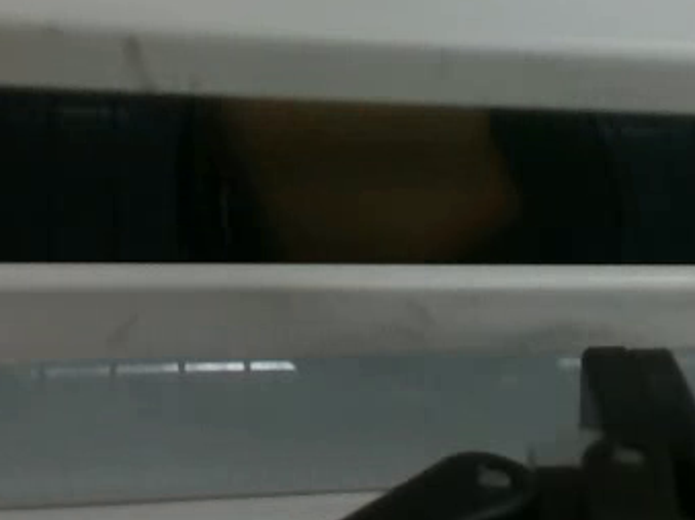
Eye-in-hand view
Is the point at (148, 52) further away from the camera than the point at (501, 490)? Write 1 for yes and 0 for no.

1

the depth at the point at (175, 41) (centimetres)? Digits only.

18.4

Need depth of the point at (376, 76) from the camera. (in centimetres) Digits only.

19.3

Depth of the point at (507, 74) from the viewer (centimetres)? Digits only.

19.5

In this picture, how far from the camera is the point at (54, 7) (centimetres)? Digits only.

18.1

